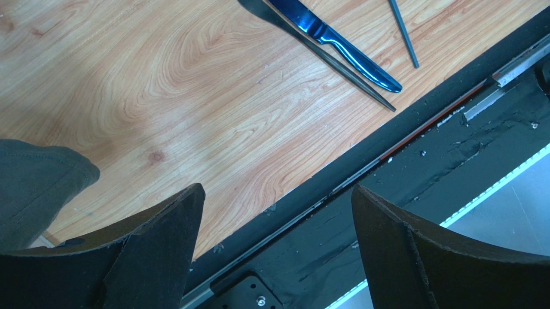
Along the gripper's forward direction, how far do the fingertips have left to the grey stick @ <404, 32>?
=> Around 8.2 inches to go.
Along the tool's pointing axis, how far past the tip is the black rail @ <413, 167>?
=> 4.9 inches from the fingertips.
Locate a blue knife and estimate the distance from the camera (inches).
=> <335, 42>, 11.0 inches
